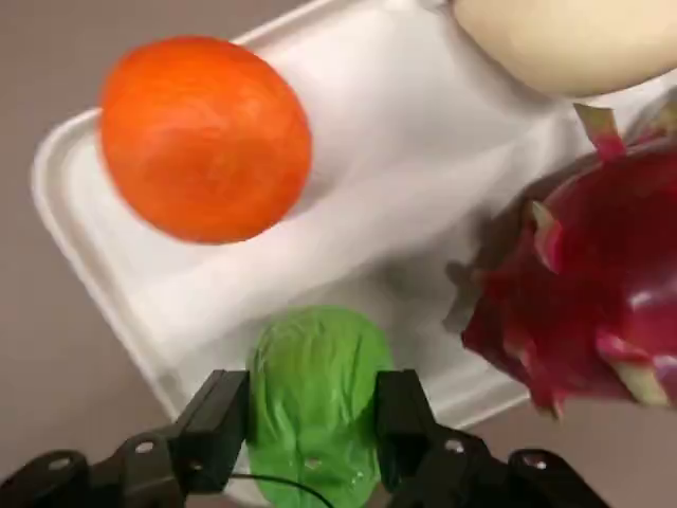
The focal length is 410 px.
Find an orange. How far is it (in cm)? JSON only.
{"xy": [205, 132], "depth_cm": 12.2}
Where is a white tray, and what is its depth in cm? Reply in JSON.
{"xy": [428, 140], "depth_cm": 19.4}
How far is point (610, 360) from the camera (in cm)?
13.6
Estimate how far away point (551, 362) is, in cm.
14.9
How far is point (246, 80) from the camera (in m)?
0.12
